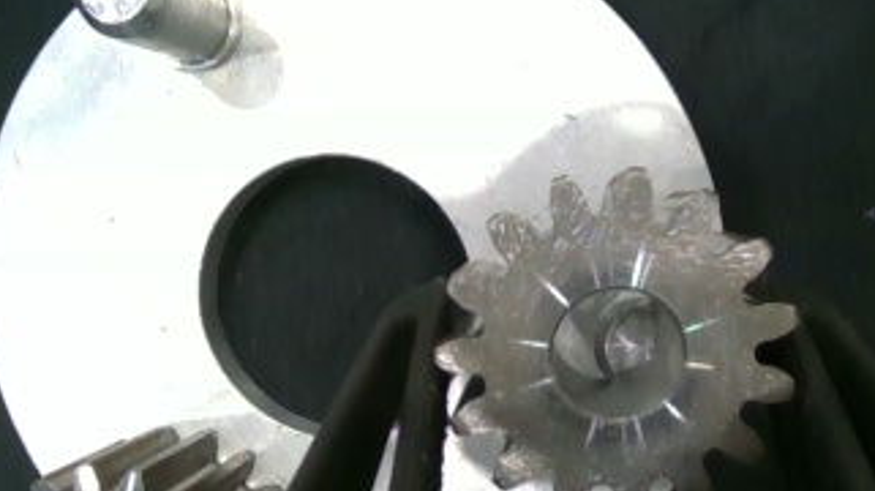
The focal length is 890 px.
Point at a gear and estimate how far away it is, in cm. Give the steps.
Location: (606, 350)
Edges: (609, 486), (622, 172)
Size in the image = sqrt((622 - 609)^2 + (486 - 172)^2) = 314 px
Real size ≈ 3.6 cm
Distance = focal length * real size / size in the image = 890 * 3.6 / 314 = 10.2 cm
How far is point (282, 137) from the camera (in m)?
0.154
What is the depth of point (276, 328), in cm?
16.6
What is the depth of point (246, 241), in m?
0.164
